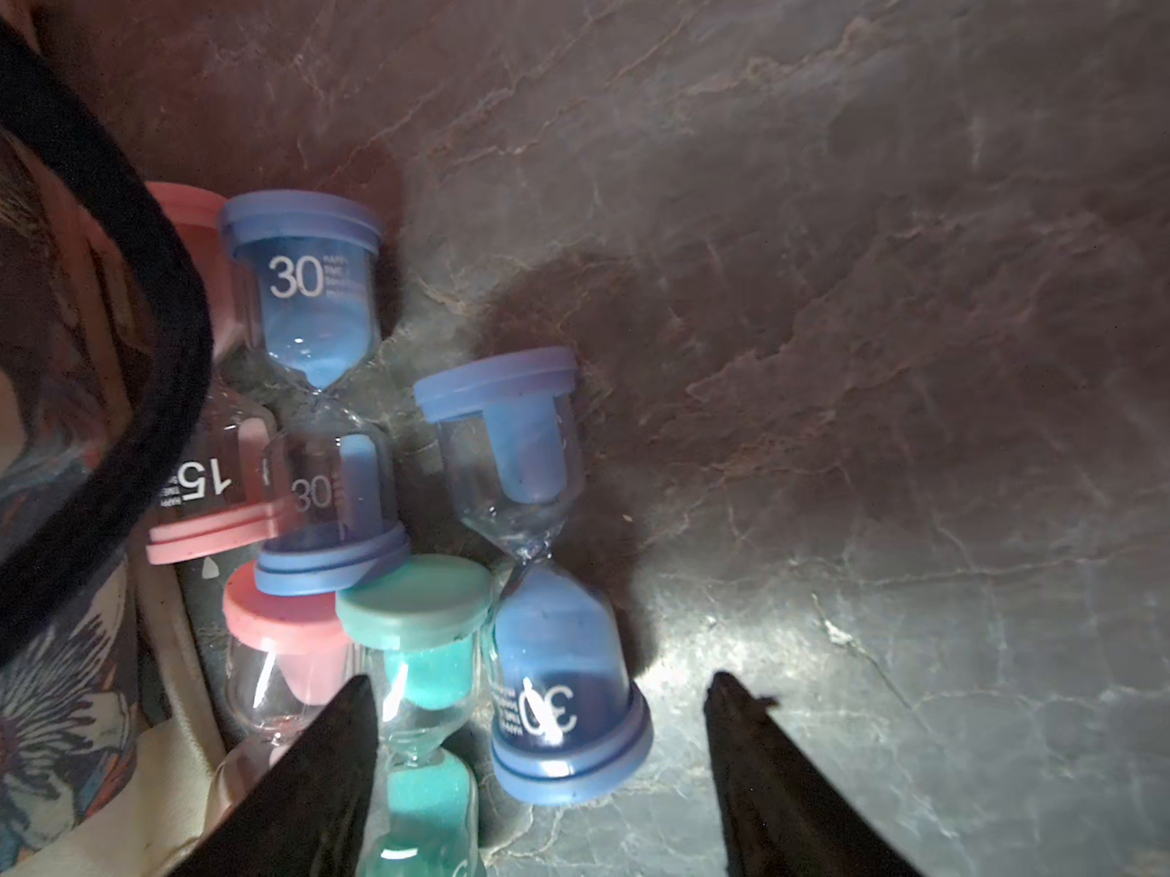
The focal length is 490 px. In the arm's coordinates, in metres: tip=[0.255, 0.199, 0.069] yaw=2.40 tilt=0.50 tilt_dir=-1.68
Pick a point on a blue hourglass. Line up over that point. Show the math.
Blue hourglass: pixel (544, 608)
Where the gripper would land: (577, 635)
Offset right in the picture ~ -0.009 m
Offset up in the picture ~ 0.005 m
Picture right, in the arm's axes = (cos(yaw), sin(yaw)) = (cos(2.40), sin(2.40)) = (-0.737, 0.675)
Picture up, in the arm's axes = (-sin(yaw), cos(yaw)) = (-0.675, -0.737)
Move = offset right * picture right + offset up * picture up = -0.009 * (-0.737, 0.675) + 0.005 * (-0.675, -0.737) = (0.003, -0.010) m
New position = tip + move = (0.255, 0.199) + (0.003, -0.010) = (0.258, 0.189) m
Distance to move = sqrt(0.003**2 + (-0.010)**2) = 0.010 m
Lined up before moving (within 0.02 m)? 0.010 < 0.02, so yes
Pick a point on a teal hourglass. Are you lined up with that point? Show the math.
Teal hourglass: pixel (425, 654)
Where the gripper would land: (577, 635)
Offset right in the picture ~ -0.040 m
Offset up in the picture ~ -0.008 m
Picture right, in the arm's axes = (cos(yaw), sin(yaw)) = (cos(2.40), sin(2.40)) = (-0.737, 0.675)
Picture up, in the arm's axes = (-sin(yaw), cos(yaw)) = (-0.675, -0.737)
Move = offset right * picture right + offset up * picture up = -0.040 * (-0.737, 0.675) + (-0.008) * (-0.675, -0.737) = (0.035, -0.021) m
New position = tip + move = (0.255, 0.199) + (0.035, -0.021) = (0.290, 0.178) m
Distance to move = sqrt(0.035**2 + (-0.021)**2) = 0.041 m
Lined up (within 0.02 m)? 0.041 >= 0.02, so no
